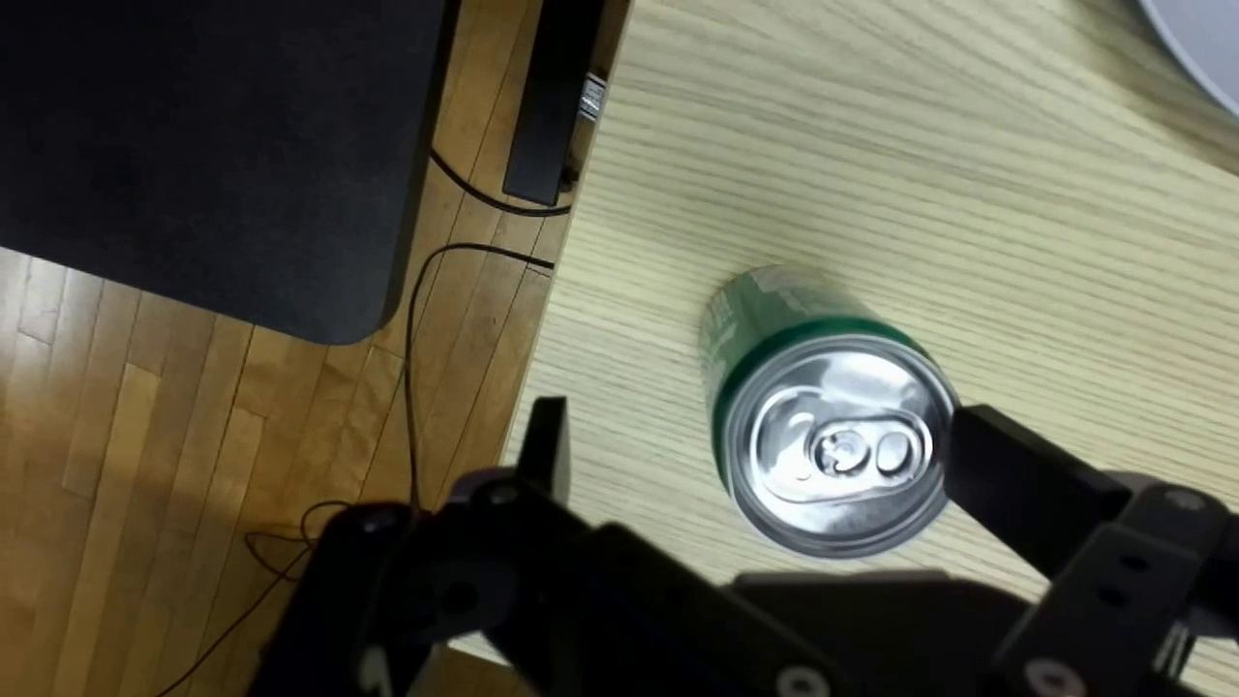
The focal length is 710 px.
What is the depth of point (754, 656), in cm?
7.4
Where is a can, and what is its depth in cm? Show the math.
Position in the image: (829, 415)
Opposite edges: (710, 424), (955, 395)
Span in pixels = sqrt((955 - 710)^2 + (424 - 395)^2) = 247 px
Actual span: about 5.5 cm
Distance = focal length * actual span / span in pixels = 710 * 5.5 / 247 = 15.8 cm
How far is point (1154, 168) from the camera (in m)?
0.23
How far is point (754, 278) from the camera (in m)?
0.24
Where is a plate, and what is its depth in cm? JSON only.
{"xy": [1210, 34], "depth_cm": 22.0}
